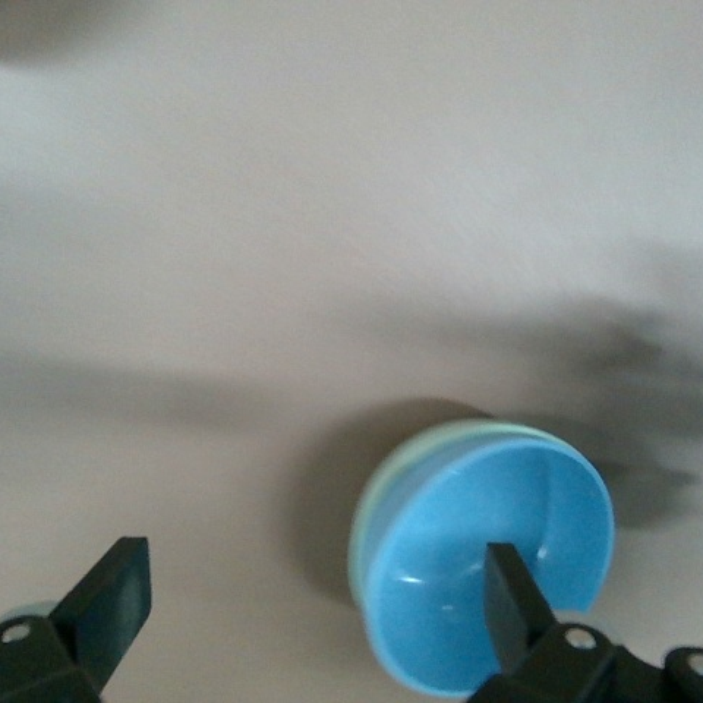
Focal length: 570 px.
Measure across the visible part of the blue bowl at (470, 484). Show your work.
Physical span ~ 12.5 cm
Opposite edges: (365, 620), (587, 460)
Span in the image = sqrt((587 - 365)**2 + (620 - 460)**2) = 274 px
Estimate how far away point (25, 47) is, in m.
0.24
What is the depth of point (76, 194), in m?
0.26
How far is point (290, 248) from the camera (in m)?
0.28
